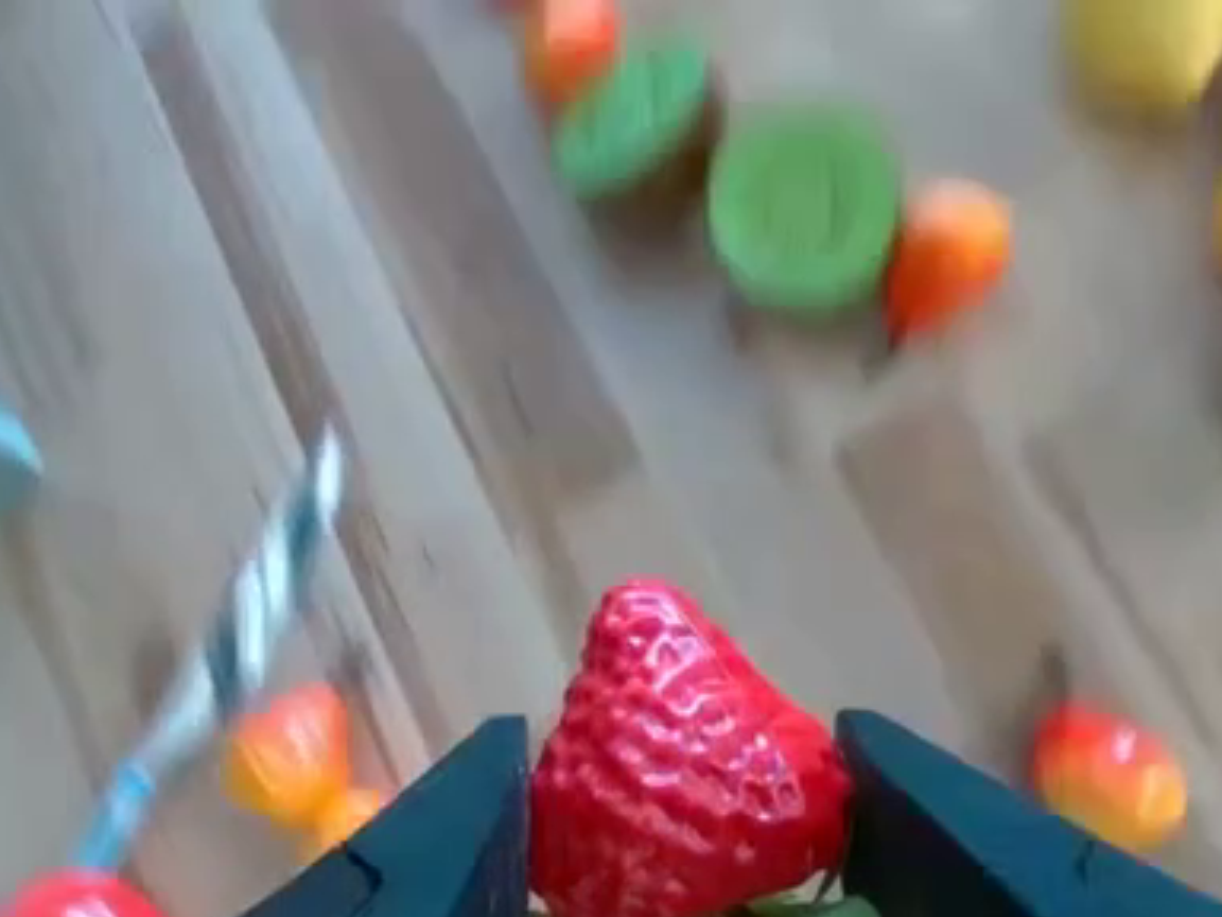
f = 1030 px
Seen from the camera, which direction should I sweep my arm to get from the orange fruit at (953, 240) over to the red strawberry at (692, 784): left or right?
left

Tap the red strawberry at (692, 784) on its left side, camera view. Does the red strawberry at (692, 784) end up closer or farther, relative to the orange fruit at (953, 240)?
closer

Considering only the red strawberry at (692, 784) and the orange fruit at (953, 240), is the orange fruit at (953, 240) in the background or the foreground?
the background

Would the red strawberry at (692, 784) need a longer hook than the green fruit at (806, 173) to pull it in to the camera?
no

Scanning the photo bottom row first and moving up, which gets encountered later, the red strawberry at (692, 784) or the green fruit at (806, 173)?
the green fruit

